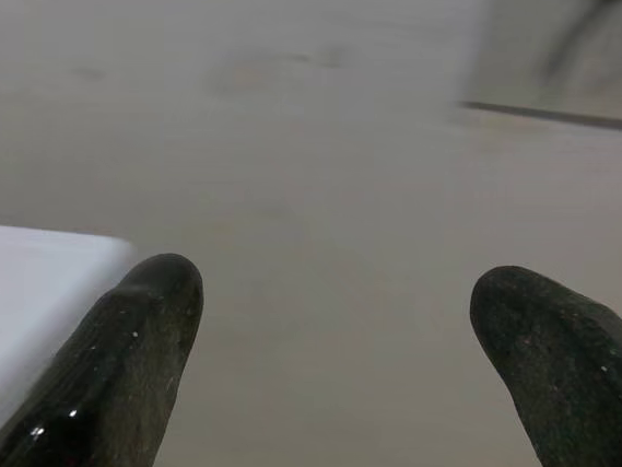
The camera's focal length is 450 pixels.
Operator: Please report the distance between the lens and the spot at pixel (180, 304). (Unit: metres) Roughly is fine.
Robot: Depth: 0.09 metres.
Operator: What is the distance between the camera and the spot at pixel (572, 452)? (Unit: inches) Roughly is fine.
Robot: It's 3 inches away.
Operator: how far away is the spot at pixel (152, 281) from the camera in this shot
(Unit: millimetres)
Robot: Its depth is about 84 millimetres.
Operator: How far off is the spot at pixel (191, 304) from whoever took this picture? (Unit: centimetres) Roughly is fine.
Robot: The depth is 9 centimetres.
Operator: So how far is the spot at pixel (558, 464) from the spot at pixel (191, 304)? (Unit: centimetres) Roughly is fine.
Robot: Roughly 7 centimetres in a straight line.
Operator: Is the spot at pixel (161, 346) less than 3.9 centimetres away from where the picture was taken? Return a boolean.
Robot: false
